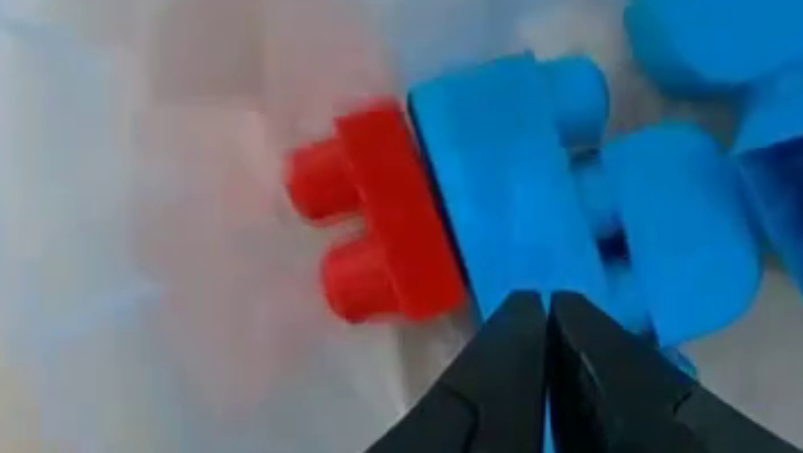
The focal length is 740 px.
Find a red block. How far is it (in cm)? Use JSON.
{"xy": [353, 174], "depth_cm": 21.2}
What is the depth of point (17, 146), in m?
0.243
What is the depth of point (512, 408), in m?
0.069
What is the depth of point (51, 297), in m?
0.239
